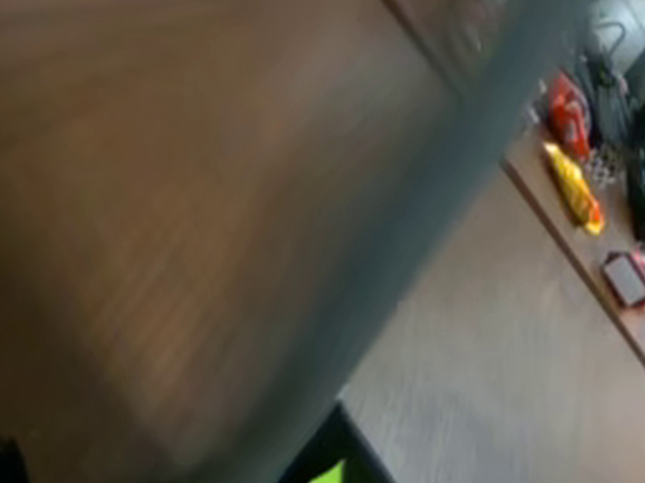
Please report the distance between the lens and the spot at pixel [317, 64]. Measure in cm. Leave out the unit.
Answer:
62.1
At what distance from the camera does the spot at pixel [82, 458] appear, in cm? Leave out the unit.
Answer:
29.8
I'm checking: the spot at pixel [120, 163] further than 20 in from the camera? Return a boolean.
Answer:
false
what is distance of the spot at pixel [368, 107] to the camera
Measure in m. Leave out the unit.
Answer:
0.661
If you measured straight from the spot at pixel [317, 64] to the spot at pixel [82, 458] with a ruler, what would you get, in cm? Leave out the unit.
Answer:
39.3
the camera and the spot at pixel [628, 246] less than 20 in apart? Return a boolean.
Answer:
false
